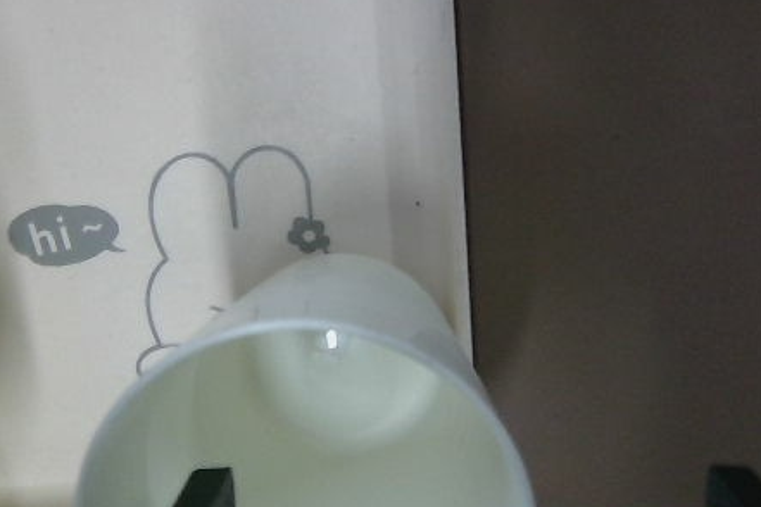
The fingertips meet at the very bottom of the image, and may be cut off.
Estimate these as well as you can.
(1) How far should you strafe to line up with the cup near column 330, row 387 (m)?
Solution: Around 0.036m left.
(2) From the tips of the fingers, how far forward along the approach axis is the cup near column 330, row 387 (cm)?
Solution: The cup near column 330, row 387: 5.7cm.
